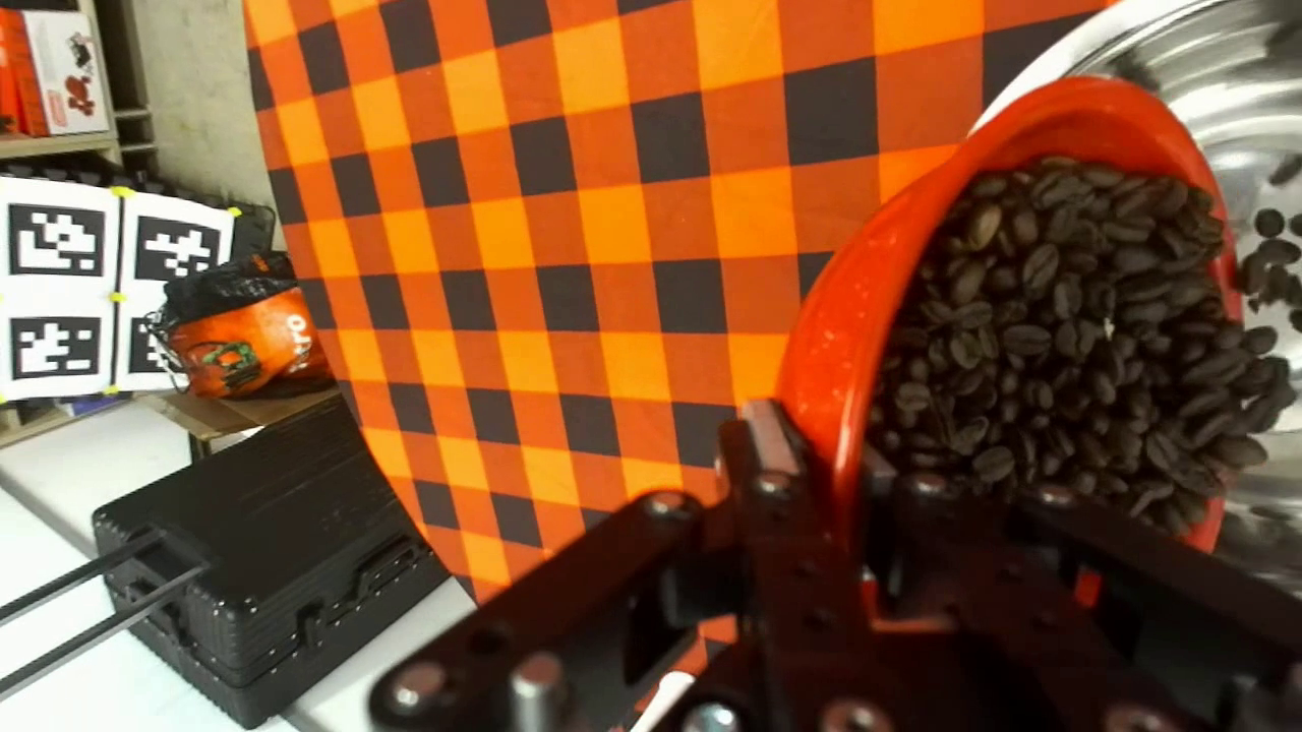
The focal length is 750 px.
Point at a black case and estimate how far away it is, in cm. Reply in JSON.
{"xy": [254, 548], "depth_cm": 131.6}
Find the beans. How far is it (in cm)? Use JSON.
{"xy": [1058, 336], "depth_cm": 18.6}
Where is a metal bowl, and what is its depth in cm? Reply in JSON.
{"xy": [1247, 112], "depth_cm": 24.6}
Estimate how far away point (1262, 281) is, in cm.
25.2
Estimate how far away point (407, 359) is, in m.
0.546
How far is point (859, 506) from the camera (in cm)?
13.4
